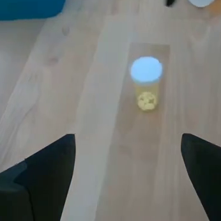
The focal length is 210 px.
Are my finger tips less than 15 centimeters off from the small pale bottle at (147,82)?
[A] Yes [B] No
[A]
